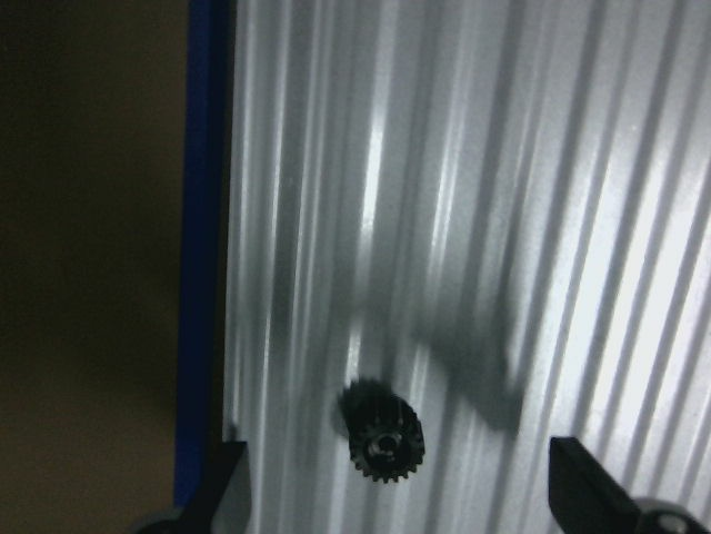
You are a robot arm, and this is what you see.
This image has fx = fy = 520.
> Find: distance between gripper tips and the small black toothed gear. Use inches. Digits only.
0.3
